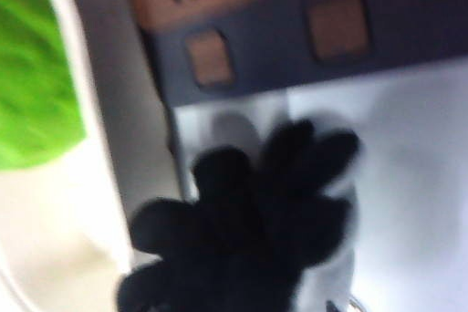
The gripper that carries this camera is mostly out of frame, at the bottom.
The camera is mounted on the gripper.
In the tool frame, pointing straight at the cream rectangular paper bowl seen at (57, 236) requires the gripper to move down.
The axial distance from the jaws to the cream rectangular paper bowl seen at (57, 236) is 10.8 cm.
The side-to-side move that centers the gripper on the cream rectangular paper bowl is 11.8 cm left.
